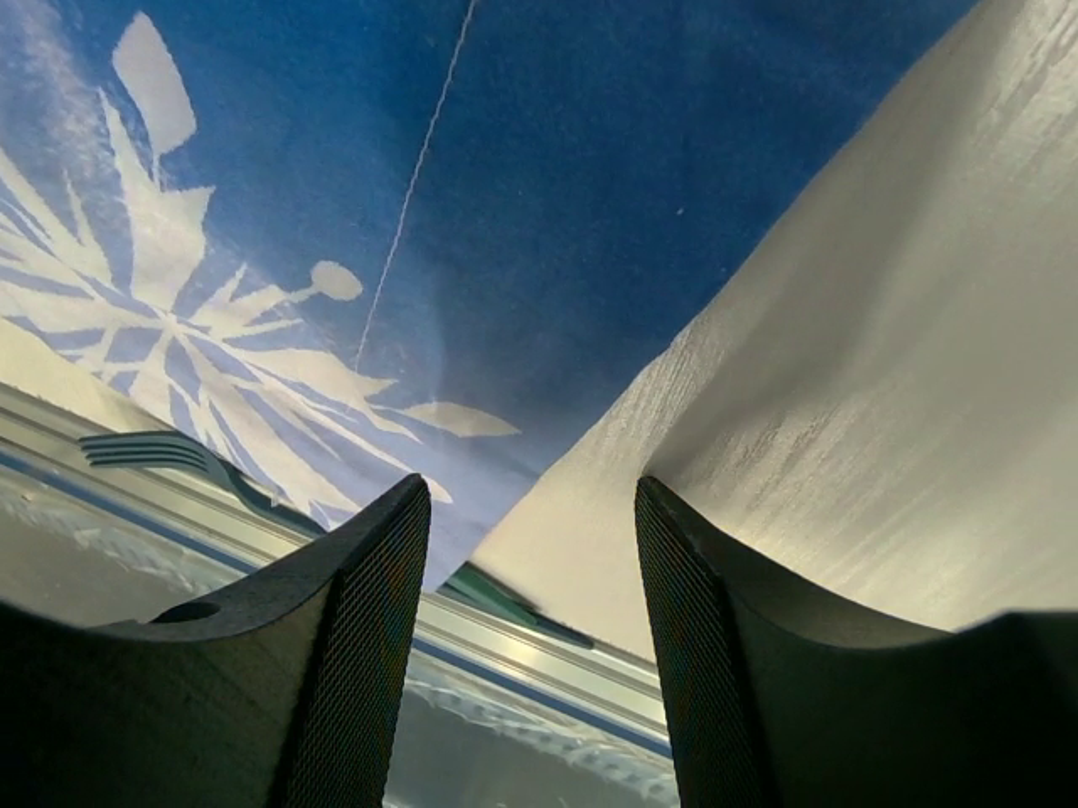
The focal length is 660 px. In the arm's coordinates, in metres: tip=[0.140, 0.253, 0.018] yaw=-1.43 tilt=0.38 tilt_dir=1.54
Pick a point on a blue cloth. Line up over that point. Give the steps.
Blue cloth: pixel (541, 177)
Going straight down, the gripper lands at: (537, 465)
Offset right in the image ≈ 0.002 m
Offset up in the image ≈ 0.073 m
Image right, in the arm's axes = (cos(yaw), sin(yaw)) = (cos(-1.43), sin(-1.43)) = (0.140, -0.990)
Image up, in the arm's axes = (-sin(yaw), cos(yaw)) = (0.990, 0.140)
Move = offset right × image right + offset up × image up = 0.002 × (0.140, -0.990) + 0.073 × (0.990, 0.140) = (0.073, 0.008) m
New position = tip + move = (0.140, 0.253) + (0.073, 0.008) = (0.213, 0.261) m
Length of the move = √(0.073² + 0.008²) = 0.073 m
Lined up to begin with (within 0.02 m)? 0.073 ≥ 0.02, so no
